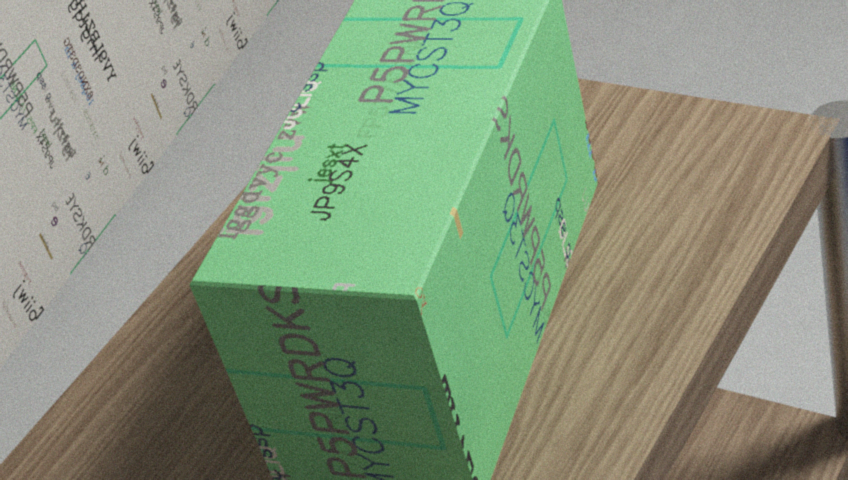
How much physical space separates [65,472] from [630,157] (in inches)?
7.72

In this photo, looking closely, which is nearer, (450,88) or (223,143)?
(450,88)

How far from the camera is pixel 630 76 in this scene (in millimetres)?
1525

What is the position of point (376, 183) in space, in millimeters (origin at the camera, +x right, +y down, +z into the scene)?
(-12, -14, 409)

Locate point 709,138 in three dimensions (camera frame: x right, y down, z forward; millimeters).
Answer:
(89, -32, 513)

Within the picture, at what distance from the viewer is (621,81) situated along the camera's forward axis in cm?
152.2

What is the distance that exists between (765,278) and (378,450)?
131mm

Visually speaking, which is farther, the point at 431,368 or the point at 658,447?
the point at 658,447

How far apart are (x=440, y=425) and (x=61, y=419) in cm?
13.6

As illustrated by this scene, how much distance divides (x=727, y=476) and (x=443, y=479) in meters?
0.203

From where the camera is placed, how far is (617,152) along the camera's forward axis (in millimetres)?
518

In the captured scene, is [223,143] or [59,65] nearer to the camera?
[59,65]

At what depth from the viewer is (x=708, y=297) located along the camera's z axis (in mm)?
461

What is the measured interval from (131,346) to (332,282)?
0.136 m

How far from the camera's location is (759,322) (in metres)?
1.256

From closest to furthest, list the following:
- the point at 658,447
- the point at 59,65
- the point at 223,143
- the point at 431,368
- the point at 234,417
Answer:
the point at 431,368 < the point at 658,447 < the point at 234,417 < the point at 59,65 < the point at 223,143

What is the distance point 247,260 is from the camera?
398 millimetres

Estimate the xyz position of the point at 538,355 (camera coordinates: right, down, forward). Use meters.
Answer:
(0.032, 0.032, 0.459)

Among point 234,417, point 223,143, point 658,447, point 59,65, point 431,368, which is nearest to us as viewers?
point 431,368

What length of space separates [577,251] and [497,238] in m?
0.069

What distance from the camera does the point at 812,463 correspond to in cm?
58.8

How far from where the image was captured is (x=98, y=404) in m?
0.485

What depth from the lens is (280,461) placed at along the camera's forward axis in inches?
17.20
